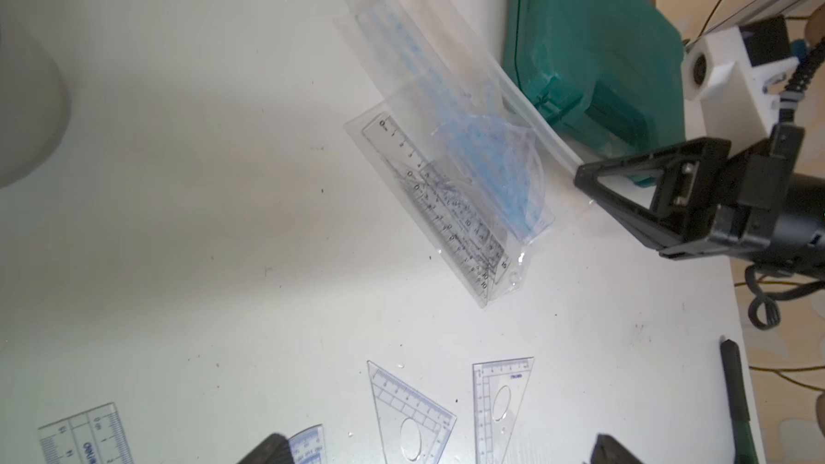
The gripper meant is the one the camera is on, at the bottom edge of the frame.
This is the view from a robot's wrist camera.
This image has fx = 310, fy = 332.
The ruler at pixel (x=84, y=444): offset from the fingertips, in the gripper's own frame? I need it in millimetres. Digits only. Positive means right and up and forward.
-174, -48, 37
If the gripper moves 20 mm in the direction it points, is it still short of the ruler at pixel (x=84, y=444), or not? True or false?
true
